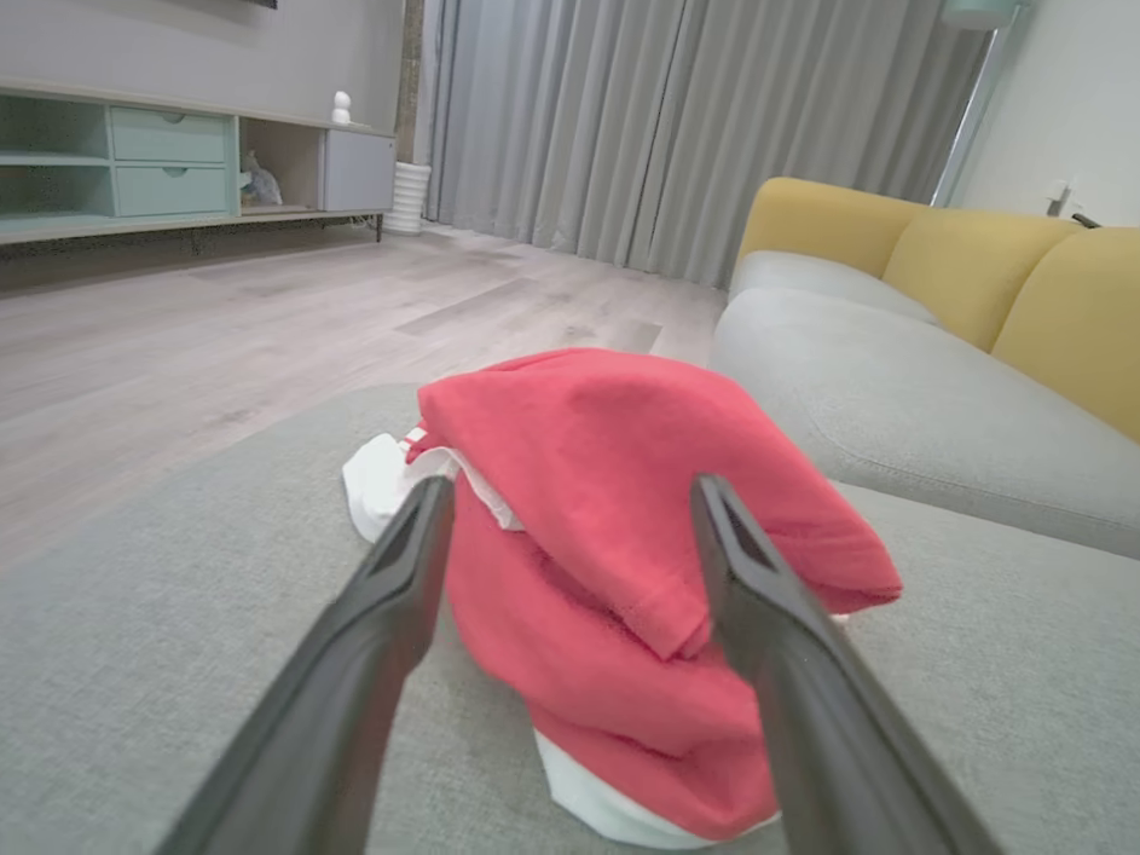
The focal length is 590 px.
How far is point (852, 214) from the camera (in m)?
2.542
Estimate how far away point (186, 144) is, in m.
1.734
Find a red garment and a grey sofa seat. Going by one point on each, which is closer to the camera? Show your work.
Red garment: at (586, 427), depth ~ 20.5 cm
Grey sofa seat: at (920, 421), depth ~ 68.0 cm
Compare the depths: 20.5 < 68.0
Closer: red garment
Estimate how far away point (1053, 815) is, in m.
0.200
